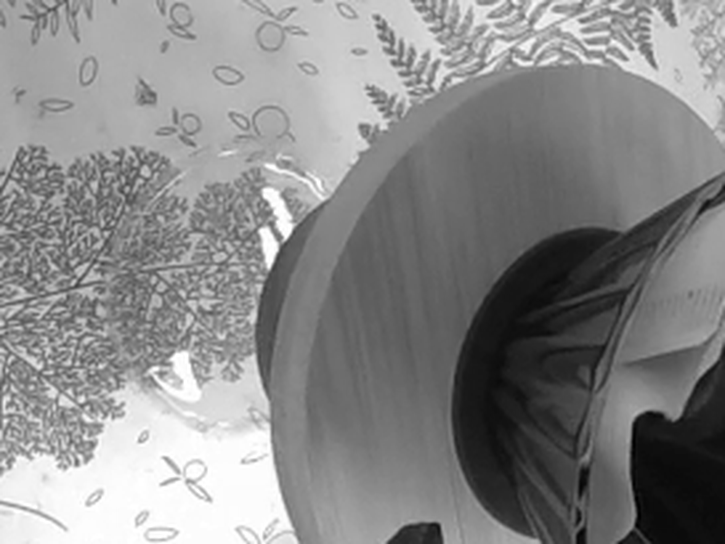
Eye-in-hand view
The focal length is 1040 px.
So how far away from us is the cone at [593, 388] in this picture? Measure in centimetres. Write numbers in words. Fourteen centimetres.
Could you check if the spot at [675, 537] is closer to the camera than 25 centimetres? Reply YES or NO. YES.
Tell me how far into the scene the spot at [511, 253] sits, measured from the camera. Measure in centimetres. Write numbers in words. Eighteen centimetres.
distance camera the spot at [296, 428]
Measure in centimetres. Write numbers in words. Seventeen centimetres.
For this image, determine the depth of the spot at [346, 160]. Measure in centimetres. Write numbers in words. Thirty-three centimetres.
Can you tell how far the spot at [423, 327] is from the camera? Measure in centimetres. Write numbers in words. Eighteen centimetres.
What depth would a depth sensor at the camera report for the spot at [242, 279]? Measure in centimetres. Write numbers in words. Thirty-two centimetres.
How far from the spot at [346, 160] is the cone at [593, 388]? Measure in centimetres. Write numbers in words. Twenty-one centimetres.
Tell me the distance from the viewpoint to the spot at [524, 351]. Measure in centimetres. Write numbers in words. Seventeen centimetres.
